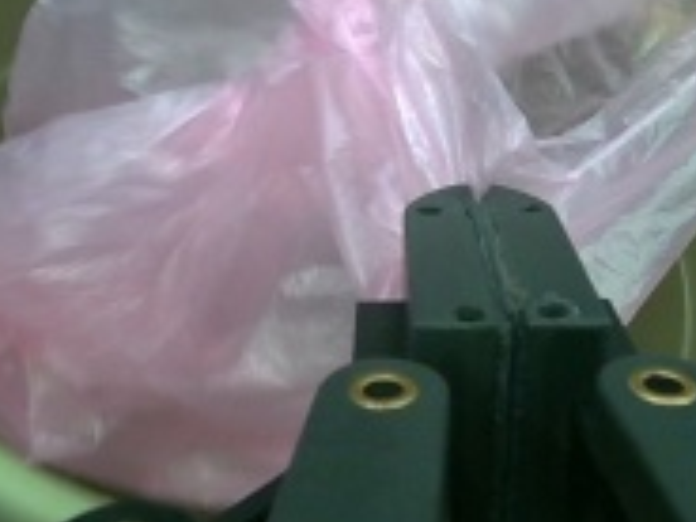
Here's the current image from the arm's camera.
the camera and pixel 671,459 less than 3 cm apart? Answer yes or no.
No.

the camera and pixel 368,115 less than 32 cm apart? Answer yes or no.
Yes.

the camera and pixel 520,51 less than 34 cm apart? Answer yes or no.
Yes.

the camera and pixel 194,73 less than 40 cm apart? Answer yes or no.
Yes.

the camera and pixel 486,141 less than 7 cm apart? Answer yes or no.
No.

